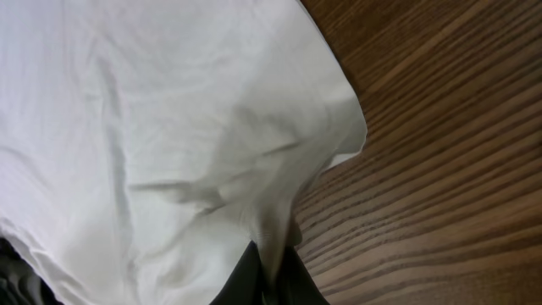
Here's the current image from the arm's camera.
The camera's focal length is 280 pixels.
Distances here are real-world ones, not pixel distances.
- dist the point at (64, 143) to the point at (419, 77): 37.1 centimetres
- line length the point at (163, 66) to the point at (85, 87): 10.9 centimetres
- the point at (115, 263) observed depth: 39.1 centimetres
